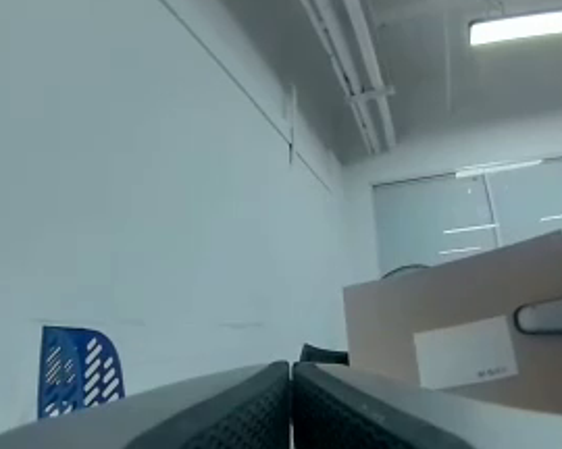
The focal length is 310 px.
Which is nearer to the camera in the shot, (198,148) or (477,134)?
(198,148)

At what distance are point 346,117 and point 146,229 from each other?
121.23 inches

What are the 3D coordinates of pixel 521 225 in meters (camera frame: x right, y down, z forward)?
(2.148, 0.020, 2.417)

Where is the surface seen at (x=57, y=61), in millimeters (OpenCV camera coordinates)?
(-538, -391, 606)

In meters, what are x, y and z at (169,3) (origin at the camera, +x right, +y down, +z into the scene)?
(-0.416, -0.830, 0.988)

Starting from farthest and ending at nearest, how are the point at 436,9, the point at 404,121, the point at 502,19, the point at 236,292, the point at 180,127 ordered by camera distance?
the point at 404,121, the point at 436,9, the point at 502,19, the point at 236,292, the point at 180,127

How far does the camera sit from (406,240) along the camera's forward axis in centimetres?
282.0

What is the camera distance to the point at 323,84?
2984mm

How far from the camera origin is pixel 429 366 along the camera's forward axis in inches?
10.70

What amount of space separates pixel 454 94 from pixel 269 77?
2311 mm

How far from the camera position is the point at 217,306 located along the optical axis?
109.1 centimetres

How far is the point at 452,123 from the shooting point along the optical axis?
292.5cm

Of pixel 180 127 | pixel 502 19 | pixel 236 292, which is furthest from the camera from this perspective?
pixel 502 19

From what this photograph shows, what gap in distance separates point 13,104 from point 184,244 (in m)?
0.615

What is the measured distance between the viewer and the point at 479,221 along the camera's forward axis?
259.3 cm

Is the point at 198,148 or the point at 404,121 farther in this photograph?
the point at 404,121

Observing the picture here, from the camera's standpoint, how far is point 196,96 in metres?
1.120

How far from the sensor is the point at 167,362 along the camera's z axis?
840 mm

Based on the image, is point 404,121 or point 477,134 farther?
point 404,121

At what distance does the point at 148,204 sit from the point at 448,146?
116.91 inches

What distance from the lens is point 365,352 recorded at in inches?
12.31

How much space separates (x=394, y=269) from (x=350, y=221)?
62.3 centimetres

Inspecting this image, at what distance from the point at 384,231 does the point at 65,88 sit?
109.05 inches
